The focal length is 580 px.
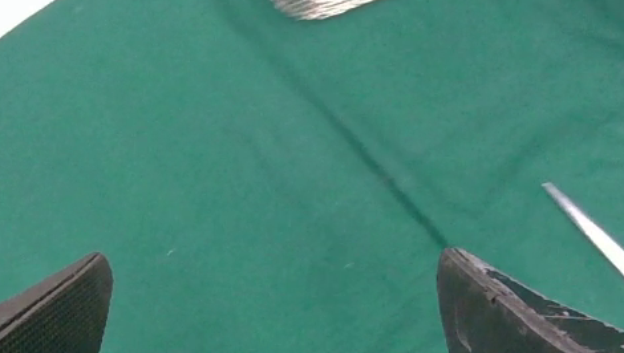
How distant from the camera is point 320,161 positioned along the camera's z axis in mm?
338

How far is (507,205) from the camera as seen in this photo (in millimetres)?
324

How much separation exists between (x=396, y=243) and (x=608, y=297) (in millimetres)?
112

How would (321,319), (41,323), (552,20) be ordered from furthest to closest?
(552,20) → (321,319) → (41,323)

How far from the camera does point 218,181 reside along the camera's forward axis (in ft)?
1.106

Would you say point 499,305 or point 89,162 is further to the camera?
point 89,162

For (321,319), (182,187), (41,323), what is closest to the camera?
(41,323)

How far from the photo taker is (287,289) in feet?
1.032

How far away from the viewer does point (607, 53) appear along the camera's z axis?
13.84 inches

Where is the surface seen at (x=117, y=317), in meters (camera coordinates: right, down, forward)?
(-0.110, 0.079, 0.313)

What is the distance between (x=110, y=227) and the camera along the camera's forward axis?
1.084 feet

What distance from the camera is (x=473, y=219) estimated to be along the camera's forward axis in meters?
0.322

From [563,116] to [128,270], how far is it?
0.266 meters

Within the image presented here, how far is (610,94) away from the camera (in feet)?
1.125

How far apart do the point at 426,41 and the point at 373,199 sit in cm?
10.7

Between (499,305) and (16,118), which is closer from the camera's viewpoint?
(499,305)

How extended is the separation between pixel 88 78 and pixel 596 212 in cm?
31.4

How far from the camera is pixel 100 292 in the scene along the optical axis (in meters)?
0.135

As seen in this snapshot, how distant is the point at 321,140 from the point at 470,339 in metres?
0.226

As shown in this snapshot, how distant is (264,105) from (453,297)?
23.5 centimetres

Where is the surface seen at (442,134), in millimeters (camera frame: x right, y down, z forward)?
(75, -24, 340)

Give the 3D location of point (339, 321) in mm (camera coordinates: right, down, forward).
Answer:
(14, 78, 308)

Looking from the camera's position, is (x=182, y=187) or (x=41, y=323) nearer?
(x=41, y=323)
